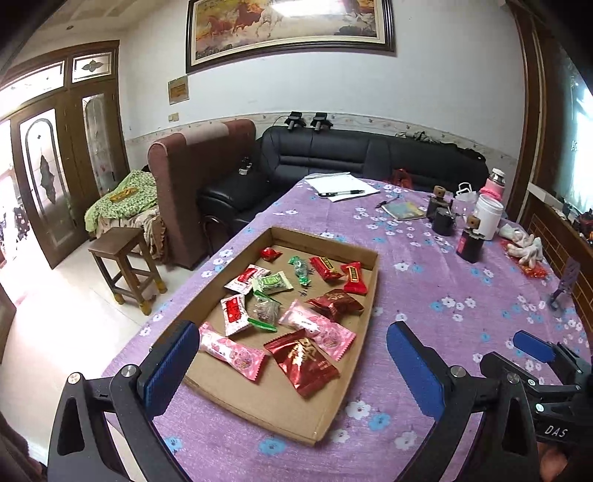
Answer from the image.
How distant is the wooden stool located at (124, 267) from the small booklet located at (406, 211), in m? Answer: Approximately 1.299m.
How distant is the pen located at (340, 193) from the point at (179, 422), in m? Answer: Approximately 0.646m.
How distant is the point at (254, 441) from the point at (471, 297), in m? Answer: Approximately 0.398m.
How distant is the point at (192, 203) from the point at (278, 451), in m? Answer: Approximately 1.419m.
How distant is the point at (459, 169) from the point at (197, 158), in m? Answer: Approximately 1.756m.
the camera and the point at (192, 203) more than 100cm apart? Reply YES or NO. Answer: YES
